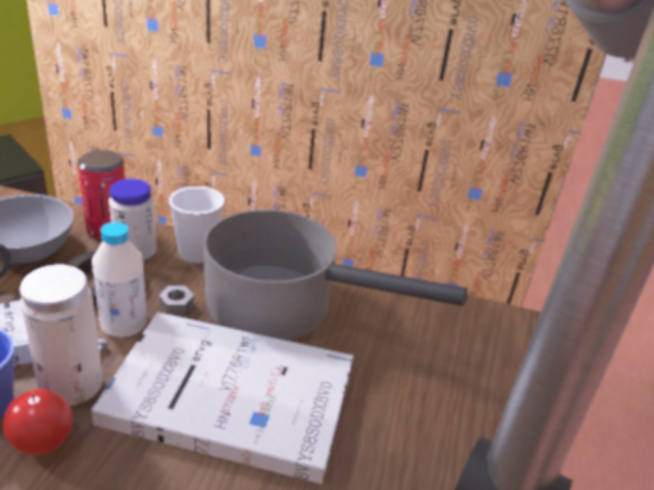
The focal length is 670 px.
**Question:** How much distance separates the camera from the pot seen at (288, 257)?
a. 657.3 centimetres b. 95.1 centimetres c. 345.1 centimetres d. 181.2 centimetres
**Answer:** b.

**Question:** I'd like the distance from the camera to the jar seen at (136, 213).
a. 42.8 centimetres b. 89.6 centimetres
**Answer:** b.

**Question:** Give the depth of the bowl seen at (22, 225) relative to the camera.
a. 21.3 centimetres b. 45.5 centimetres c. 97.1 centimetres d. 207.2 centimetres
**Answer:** c.

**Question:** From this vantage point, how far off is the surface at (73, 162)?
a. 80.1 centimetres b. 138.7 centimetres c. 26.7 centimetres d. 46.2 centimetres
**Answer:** b.

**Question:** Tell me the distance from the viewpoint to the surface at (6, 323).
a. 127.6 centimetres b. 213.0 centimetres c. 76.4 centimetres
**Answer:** c.

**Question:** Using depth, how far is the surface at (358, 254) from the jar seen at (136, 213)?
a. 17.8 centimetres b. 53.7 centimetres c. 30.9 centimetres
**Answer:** b.

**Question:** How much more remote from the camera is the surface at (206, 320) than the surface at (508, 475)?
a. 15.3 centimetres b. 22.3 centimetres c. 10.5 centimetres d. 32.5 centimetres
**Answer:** d.

